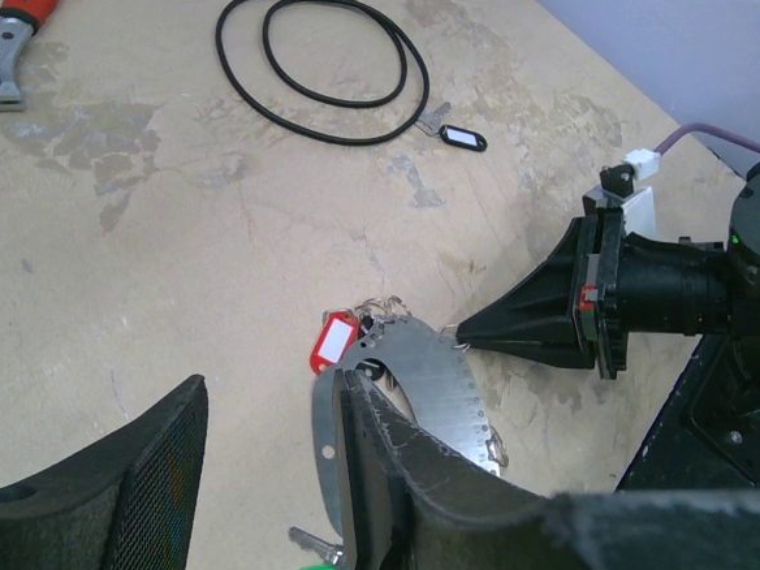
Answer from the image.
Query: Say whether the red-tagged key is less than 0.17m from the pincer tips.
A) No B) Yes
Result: A
